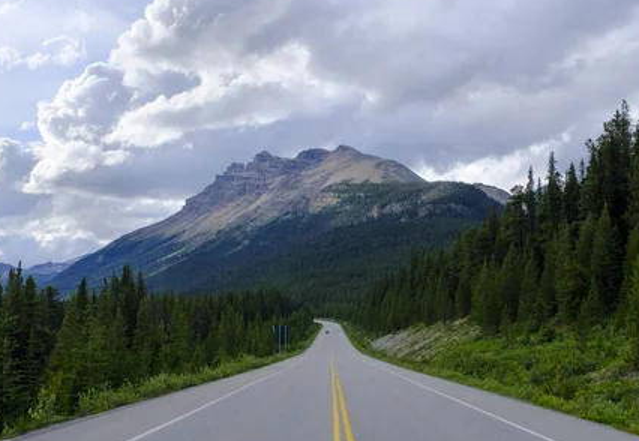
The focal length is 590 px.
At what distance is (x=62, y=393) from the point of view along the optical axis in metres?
33.9

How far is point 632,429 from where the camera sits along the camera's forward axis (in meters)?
12.9

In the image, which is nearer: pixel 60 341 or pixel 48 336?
pixel 60 341

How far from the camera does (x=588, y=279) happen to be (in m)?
44.1

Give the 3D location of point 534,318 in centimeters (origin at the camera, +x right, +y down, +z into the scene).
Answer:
(1811, 826, 4790)

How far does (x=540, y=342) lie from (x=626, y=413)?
2708cm

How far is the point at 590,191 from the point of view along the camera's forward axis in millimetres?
55558

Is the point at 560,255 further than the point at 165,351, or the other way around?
the point at 165,351

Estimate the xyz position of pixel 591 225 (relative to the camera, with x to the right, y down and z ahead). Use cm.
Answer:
(2279, 43, 4777)

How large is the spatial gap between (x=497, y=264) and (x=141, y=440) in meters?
64.9

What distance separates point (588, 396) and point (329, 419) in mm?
10114

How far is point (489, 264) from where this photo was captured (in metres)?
70.2

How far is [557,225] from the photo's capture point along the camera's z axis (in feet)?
206

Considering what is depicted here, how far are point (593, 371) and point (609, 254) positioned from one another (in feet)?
75.4

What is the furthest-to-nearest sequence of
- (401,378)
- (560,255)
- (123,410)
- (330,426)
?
(560,255)
(401,378)
(123,410)
(330,426)

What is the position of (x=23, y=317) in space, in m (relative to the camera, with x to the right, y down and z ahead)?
(-32.72, 10.81, 66.77)

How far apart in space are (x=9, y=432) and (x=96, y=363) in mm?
34224

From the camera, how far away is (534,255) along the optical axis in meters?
64.3

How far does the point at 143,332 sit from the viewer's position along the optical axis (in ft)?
258

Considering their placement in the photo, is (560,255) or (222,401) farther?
(560,255)

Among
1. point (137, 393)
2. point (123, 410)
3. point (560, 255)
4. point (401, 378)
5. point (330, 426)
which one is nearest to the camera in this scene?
point (330, 426)

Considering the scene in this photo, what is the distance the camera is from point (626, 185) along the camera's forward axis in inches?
2167

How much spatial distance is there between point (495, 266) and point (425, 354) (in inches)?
614
